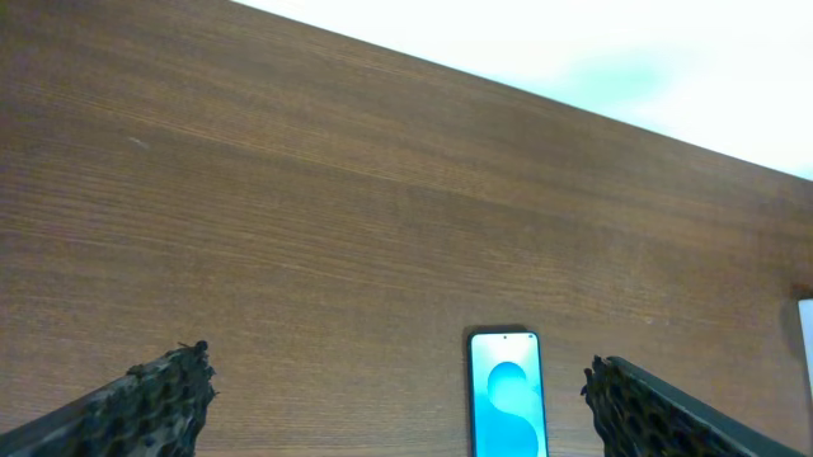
**Can you tell how far the phone is from the camera? Use mm.**
391 mm

**How far left/right must the TCP travel to sit in line with the phone? Use mm.**
right by 94 mm

**Please tell me if, in the camera image, the end effector must shift up or down to be aimed at the phone.**
down

